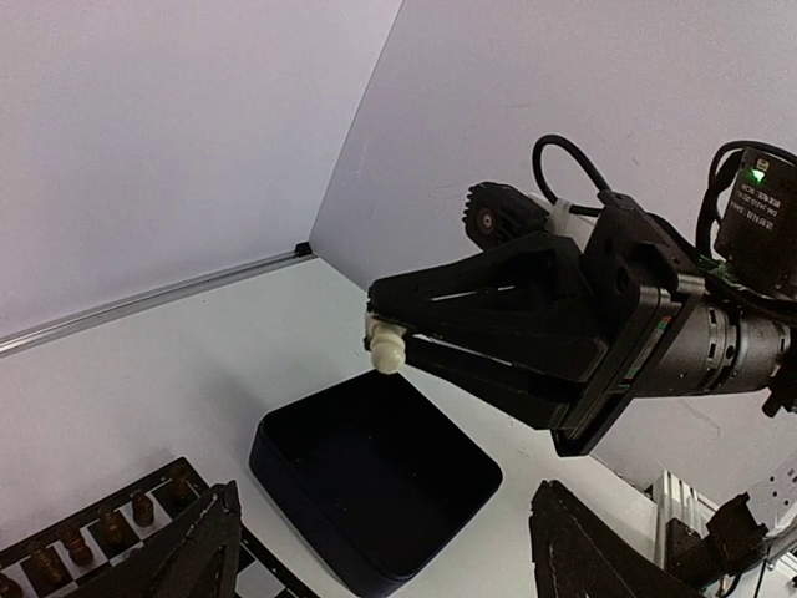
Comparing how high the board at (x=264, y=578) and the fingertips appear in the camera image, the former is lower.
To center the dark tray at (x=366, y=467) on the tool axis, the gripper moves 2.1 centimetres to the left and 24.8 centimetres down.
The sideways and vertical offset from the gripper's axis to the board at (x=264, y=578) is 9.2 centimetres to the left and 21.9 centimetres down.
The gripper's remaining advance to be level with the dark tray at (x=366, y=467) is 23.0 centimetres.
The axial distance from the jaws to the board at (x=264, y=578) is 8.1 centimetres.
